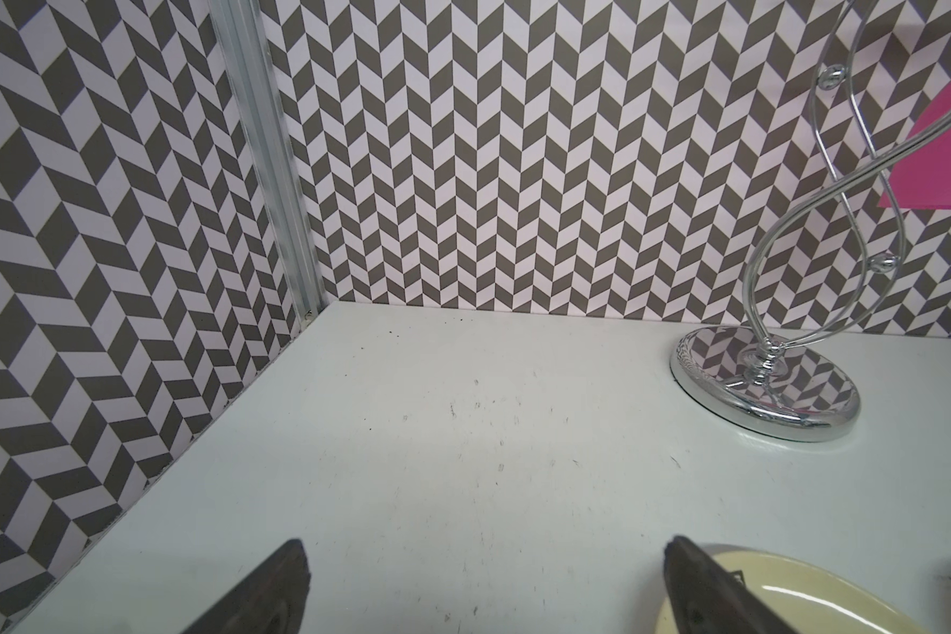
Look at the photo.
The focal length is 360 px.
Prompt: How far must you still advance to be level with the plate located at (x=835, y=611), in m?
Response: Roughly 0.048 metres.

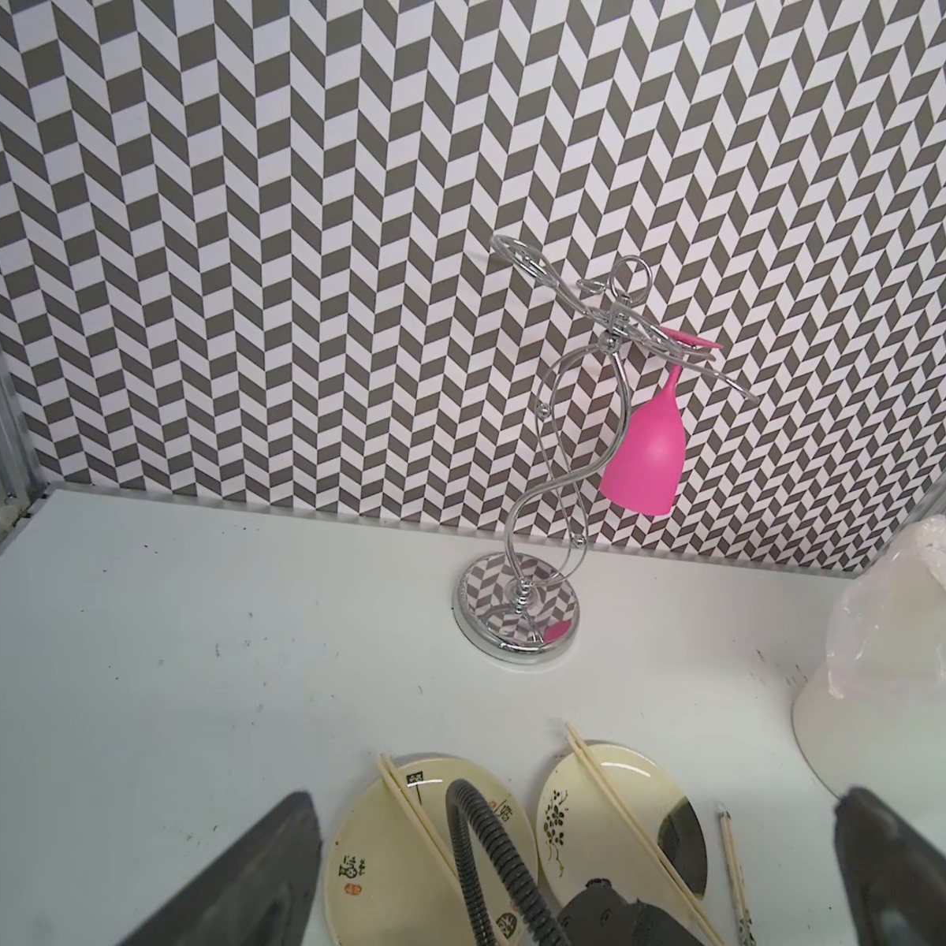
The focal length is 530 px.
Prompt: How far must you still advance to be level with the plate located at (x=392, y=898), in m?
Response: Roughly 0.157 metres.

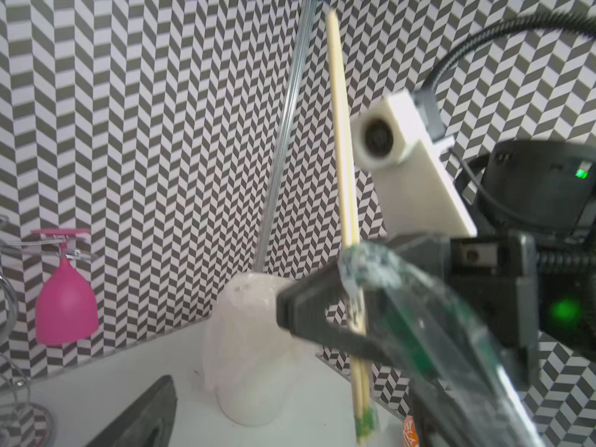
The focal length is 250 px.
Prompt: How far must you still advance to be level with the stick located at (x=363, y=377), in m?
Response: Roughly 0.011 metres.

